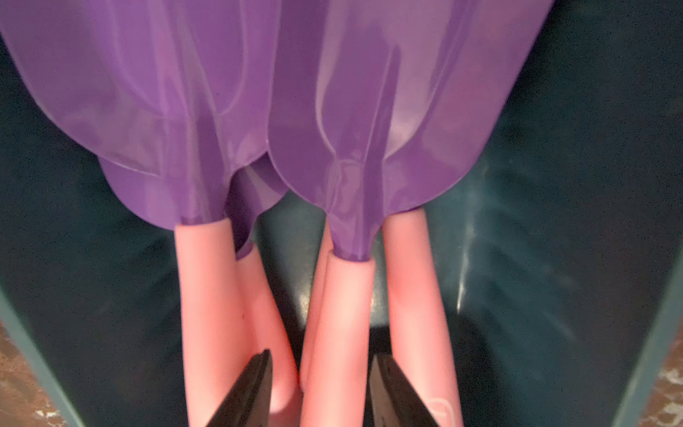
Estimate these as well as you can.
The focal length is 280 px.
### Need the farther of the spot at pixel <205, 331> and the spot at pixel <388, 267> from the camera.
Looks like the spot at pixel <388, 267>.

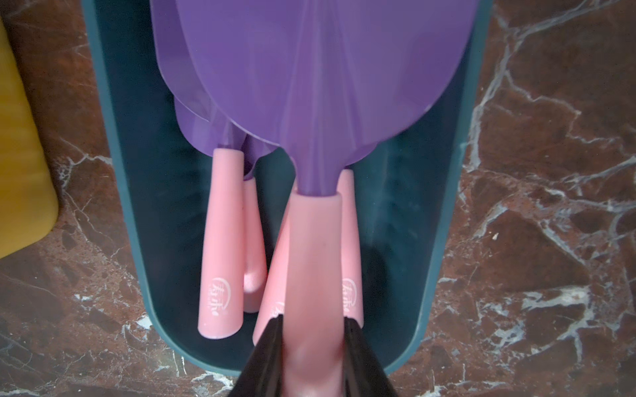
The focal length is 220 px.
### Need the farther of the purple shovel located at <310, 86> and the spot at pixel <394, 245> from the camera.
Looks like the spot at pixel <394, 245>.

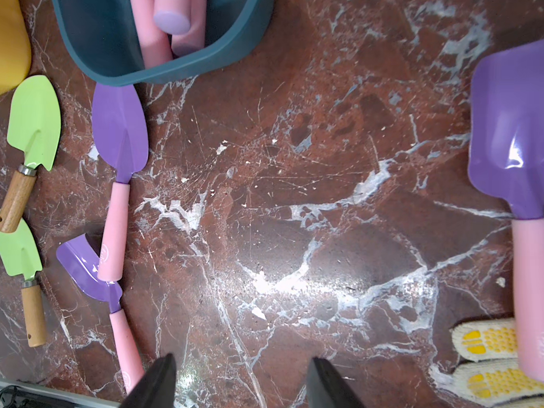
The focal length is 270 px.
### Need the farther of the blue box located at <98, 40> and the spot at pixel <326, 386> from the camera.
Looks like the blue box located at <98, 40>.

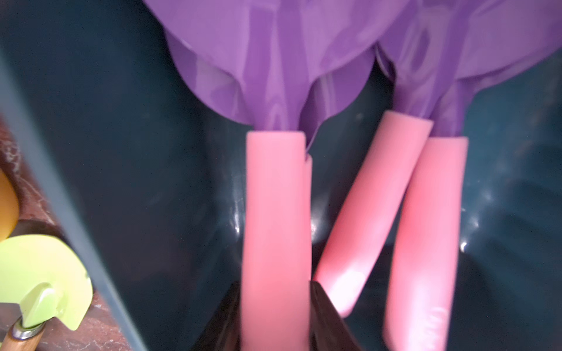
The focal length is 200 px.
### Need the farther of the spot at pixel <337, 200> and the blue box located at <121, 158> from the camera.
Looks like the spot at pixel <337, 200>.

